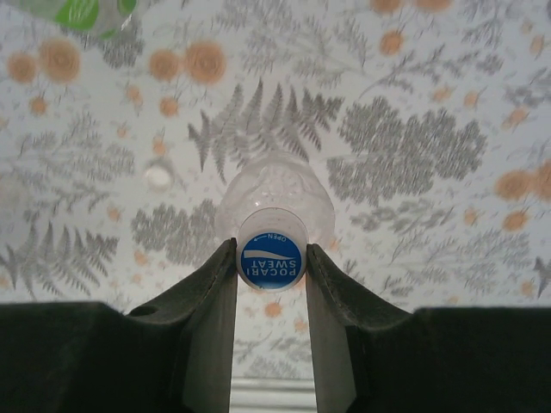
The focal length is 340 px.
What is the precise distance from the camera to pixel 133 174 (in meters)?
0.36

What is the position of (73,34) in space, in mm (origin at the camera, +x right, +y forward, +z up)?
(-198, 326, 166)

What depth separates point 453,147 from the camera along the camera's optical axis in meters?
0.33

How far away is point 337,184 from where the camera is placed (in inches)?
13.78

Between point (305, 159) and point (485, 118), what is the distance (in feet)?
0.58

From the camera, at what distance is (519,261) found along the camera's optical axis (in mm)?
360

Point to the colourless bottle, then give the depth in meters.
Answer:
(274,194), 0.186 meters

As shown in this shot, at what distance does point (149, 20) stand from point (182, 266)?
256 millimetres

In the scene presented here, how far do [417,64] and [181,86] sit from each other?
226 mm

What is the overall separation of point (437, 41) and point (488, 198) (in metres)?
0.16

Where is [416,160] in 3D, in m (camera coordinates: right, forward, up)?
(0.139, 0.338, 0.045)

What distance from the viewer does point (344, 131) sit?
0.33 m

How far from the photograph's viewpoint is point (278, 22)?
0.31m

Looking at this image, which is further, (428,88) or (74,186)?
(74,186)

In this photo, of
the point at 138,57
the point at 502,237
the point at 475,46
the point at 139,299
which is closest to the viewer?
the point at 475,46

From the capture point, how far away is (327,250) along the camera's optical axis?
0.37 metres

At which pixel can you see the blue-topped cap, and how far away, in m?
(272, 260), 0.117 m

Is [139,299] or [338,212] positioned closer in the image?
[338,212]

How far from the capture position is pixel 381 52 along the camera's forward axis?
0.31 m
